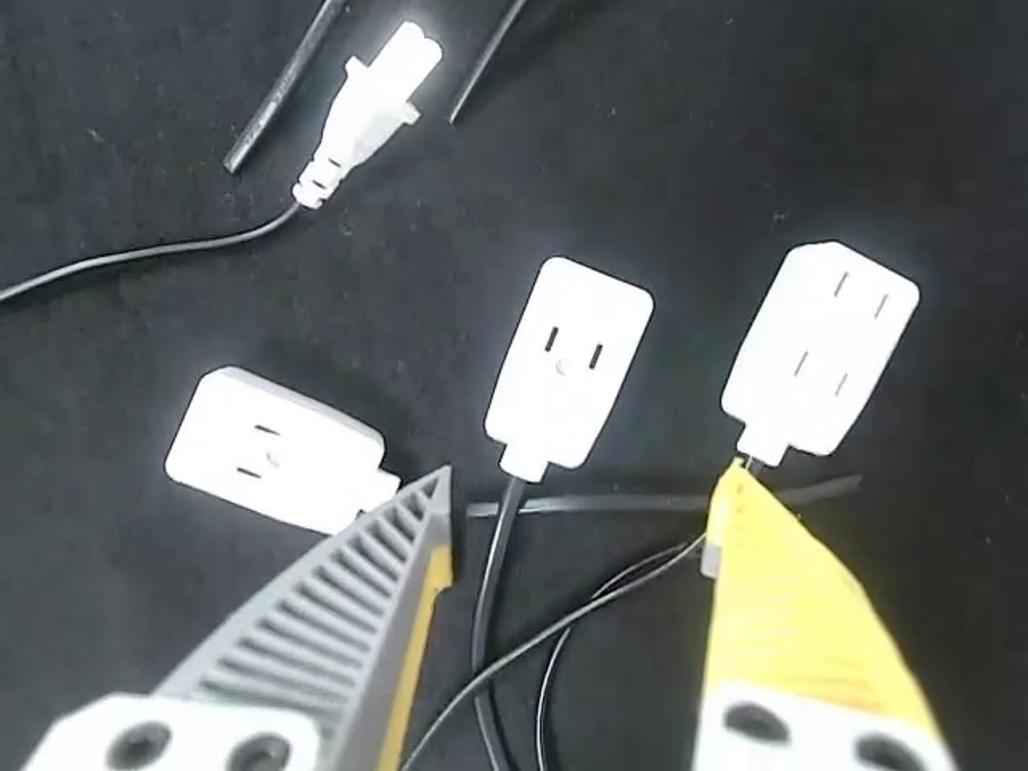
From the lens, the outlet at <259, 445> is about 0.183 m away.
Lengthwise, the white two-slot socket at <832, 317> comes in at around 0.055 m.
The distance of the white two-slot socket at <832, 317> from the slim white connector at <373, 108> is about 0.123 m.
